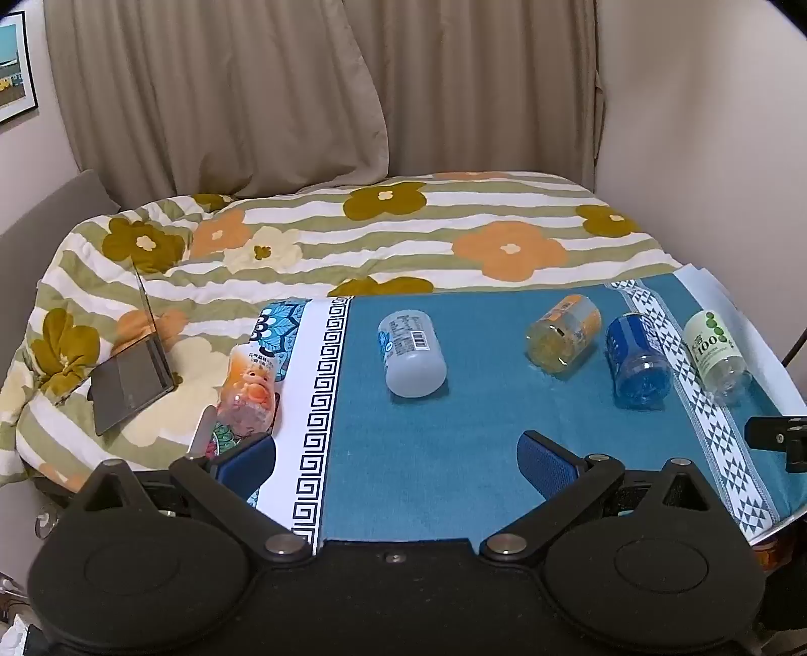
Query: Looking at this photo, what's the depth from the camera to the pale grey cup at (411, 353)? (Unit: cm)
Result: Looking through the camera, the pale grey cup at (411, 353) is about 34.6 centimetres away.
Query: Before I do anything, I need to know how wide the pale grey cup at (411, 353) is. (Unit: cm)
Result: The pale grey cup at (411, 353) is approximately 5.6 centimetres in width.
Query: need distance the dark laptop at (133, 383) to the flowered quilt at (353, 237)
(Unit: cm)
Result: Going straight from the dark laptop to the flowered quilt covers 68.3 centimetres.
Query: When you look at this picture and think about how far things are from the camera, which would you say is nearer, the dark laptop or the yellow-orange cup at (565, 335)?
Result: Looking at the dark laptop and the yellow-orange cup at (565, 335), the camera sits closer to the yellow-orange cup.
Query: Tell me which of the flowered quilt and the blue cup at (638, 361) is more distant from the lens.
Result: Depth comparison of the flowered quilt and the blue cup at (638, 361): the farther is the flowered quilt.
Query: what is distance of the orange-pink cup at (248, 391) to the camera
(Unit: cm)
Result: The orange-pink cup at (248, 391) is at a depth of 33.4 centimetres.
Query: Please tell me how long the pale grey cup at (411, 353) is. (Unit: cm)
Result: The estimated length of the pale grey cup at (411, 353) is 9.0 centimetres.
